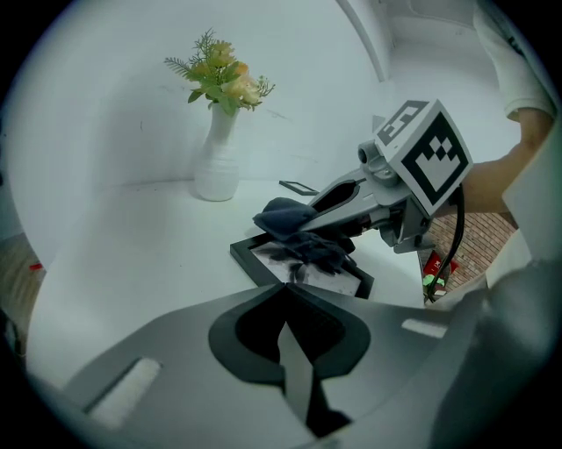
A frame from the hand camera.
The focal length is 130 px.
Operator: Can you estimate how far the spot at (263, 114) is from the cloth seen at (317, 249) in millimetres? Tell me briefly.
Robot: Straight line: 525 mm.
Operator: Checking: how far is the spot at (348, 167) from my camera right now in millimetres? Tell me briefly.
Robot: It's roughly 1108 mm from the lens.
Operator: Looking at this photo, what's the depth of the cloth seen at (317, 249) in millimetres? Tell me briefly.
Robot: Its depth is about 155 mm.
Operator: Tell me the distance between the spot at (274, 273) and the spot at (348, 167). Report lengths in millimetres. Tell me briefly.
Robot: Looks like 1288 mm.
Operator: Can you tell how far the spot at (263, 114) is from the camera in millimetres? Tell me briefly.
Robot: About 415 mm.
Operator: What distance is the spot at (335, 116) from the camera at in millimetres? Tell me briefly.
Robot: The camera is 672 mm from the spot at (335, 116).
Operator: Which is the more distant of the spot at (335, 122) and the spot at (274, 273)? Tell me briefly.
Robot: It's the spot at (335, 122).
